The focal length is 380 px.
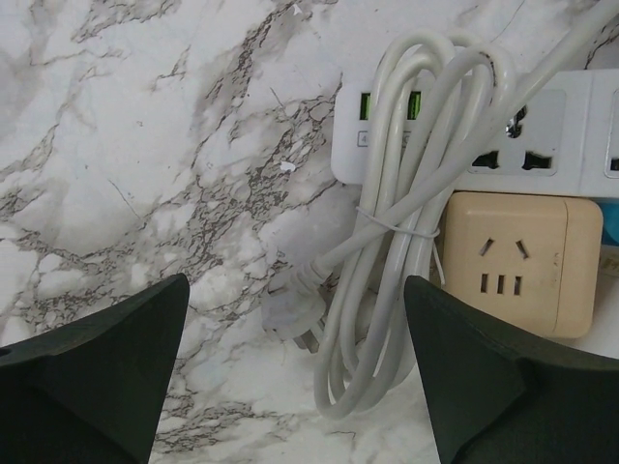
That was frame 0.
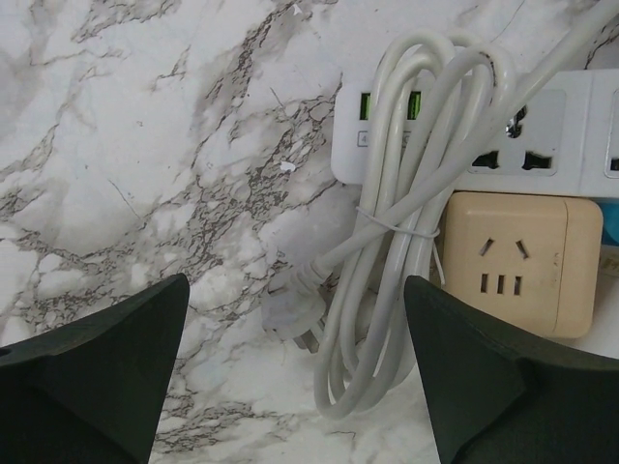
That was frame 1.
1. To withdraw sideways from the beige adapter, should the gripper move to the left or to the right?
left
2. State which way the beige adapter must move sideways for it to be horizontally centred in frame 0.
left
